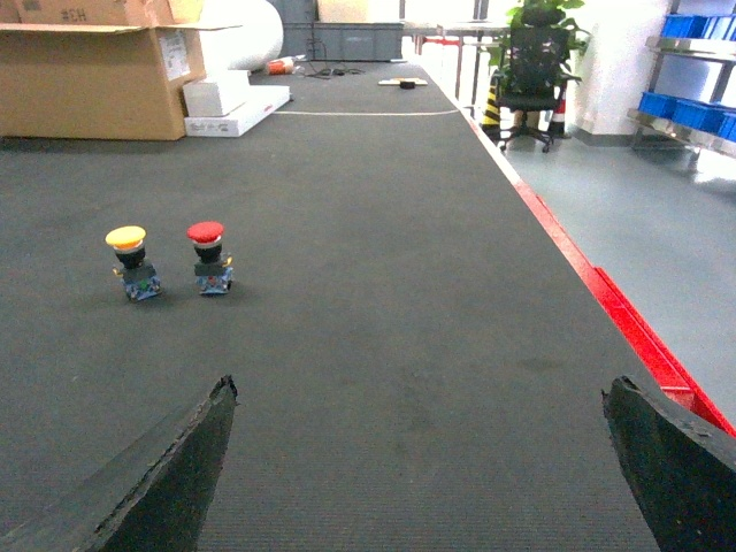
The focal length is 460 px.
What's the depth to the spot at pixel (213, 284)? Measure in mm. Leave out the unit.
522
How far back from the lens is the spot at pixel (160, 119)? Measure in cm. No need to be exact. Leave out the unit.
110
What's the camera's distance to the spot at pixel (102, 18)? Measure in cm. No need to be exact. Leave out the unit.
102
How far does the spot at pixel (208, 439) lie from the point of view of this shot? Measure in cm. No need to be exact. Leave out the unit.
9
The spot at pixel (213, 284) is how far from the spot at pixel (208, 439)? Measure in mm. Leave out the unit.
462
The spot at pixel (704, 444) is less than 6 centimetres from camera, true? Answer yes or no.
no
